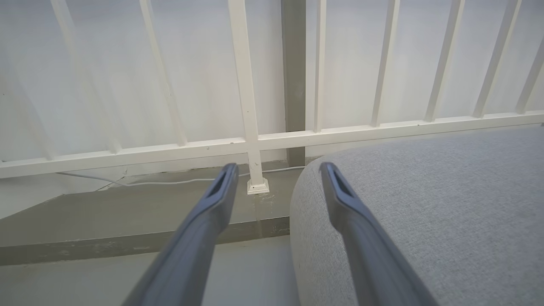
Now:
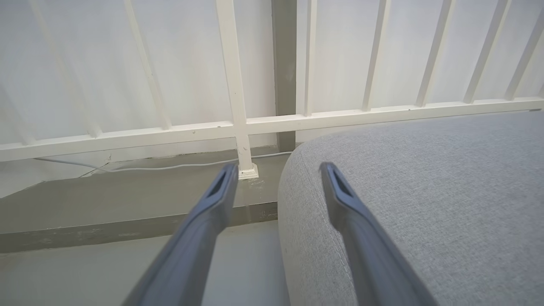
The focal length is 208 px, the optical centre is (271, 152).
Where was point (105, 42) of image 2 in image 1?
[126, 64]
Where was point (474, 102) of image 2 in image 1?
[484, 116]
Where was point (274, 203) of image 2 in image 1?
[285, 218]
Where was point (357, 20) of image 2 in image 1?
[364, 39]
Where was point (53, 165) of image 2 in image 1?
[72, 179]
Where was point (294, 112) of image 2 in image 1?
[304, 128]
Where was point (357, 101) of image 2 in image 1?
[366, 117]
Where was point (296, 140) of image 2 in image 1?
[305, 155]
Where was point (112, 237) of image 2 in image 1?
[127, 250]
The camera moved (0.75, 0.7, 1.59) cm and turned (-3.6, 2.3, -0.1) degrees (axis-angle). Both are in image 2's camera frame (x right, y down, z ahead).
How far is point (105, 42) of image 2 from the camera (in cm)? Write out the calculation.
Same point in image 1: (126, 64)
Lens distortion: too large to triangulate
Depth: about 66.4 cm
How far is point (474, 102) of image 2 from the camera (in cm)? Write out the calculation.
Same point in image 1: (484, 116)
Lens distortion: too large to triangulate
Depth: about 68.3 cm
